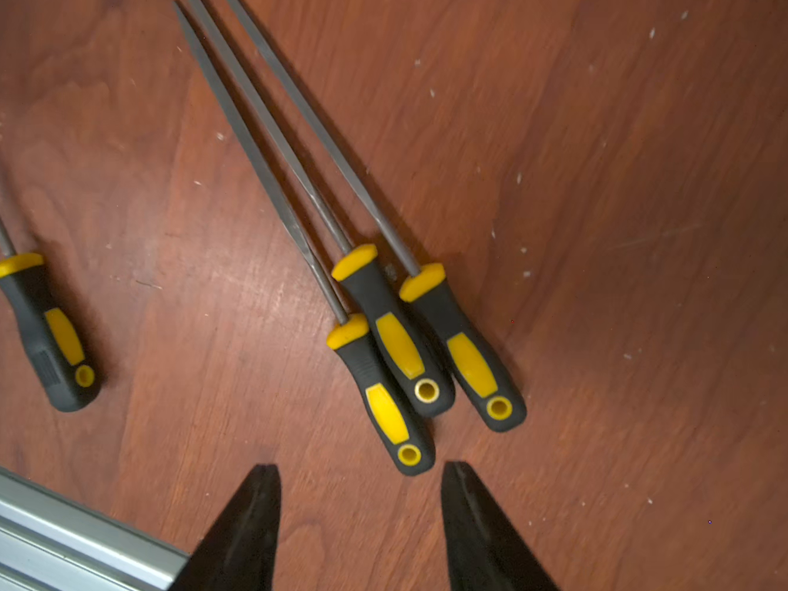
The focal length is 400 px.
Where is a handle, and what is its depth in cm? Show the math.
Pixel: (482, 374)
Edges: (418, 275), (513, 427)
Apparent size = √((513 − 418)² + (427 − 275)²) = 179 px
Actual size ≈ 6.0 cm
Distance from the camera = focal length × actual size ÷ apparent size = 400 × 6.0 ÷ 179 = 13.4 cm
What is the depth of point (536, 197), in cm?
13.1
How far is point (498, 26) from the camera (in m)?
0.12
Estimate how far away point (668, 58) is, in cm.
11.7
